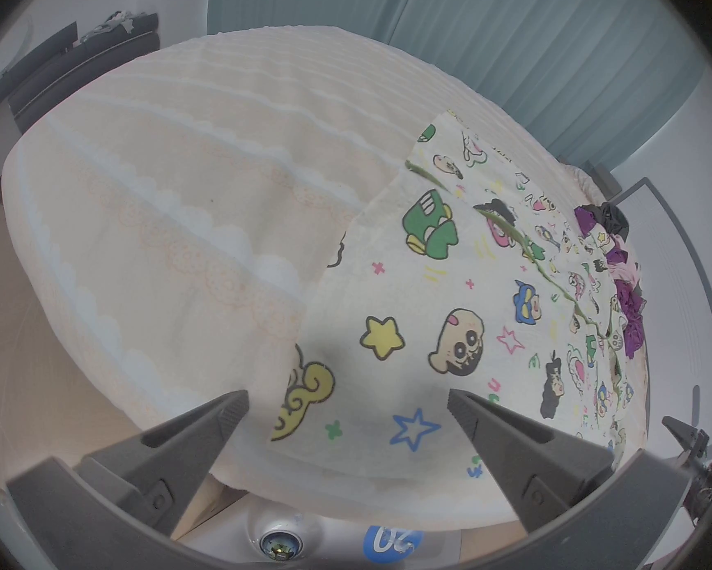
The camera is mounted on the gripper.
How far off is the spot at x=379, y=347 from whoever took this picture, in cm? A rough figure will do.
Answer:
10 cm from the camera.
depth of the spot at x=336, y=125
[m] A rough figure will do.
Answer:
Its depth is about 0.18 m.
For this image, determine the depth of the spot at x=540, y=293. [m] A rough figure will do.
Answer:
Roughly 0.17 m.
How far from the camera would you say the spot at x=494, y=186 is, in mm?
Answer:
It's about 227 mm away.
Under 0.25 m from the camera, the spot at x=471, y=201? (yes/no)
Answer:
Yes.
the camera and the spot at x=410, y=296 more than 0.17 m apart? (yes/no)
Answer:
No.
